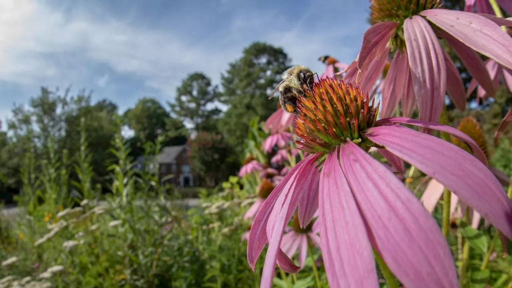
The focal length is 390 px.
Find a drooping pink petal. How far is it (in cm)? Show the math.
Position in the image: (399, 223)
Endpoints: (345, 144), (442, 286)
Span in the image = √((442 − 345)² + (286 − 144)²) = 172 px
Real span ≈ 4.8 cm
Depth = focal length × real span ÷ span in the image = 390 × 4.8 ÷ 172 = 10.9 cm
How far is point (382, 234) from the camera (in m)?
0.107
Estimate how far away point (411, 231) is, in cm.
10.5
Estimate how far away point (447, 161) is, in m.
0.114
